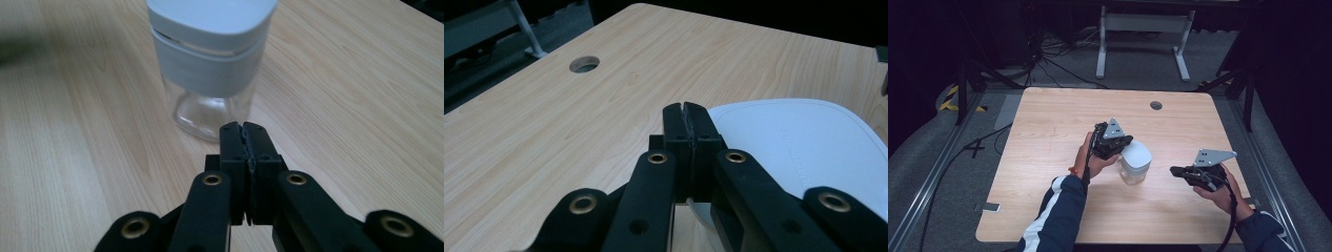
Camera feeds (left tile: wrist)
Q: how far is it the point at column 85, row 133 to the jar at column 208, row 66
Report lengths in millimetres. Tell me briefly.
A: 156 millimeters or so.
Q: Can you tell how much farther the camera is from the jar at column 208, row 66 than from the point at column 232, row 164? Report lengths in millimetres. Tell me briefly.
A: 66 millimeters farther.
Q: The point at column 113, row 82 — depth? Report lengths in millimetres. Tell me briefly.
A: Around 263 millimeters.
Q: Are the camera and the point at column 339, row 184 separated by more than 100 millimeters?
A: yes
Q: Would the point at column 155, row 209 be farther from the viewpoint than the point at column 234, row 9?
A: yes
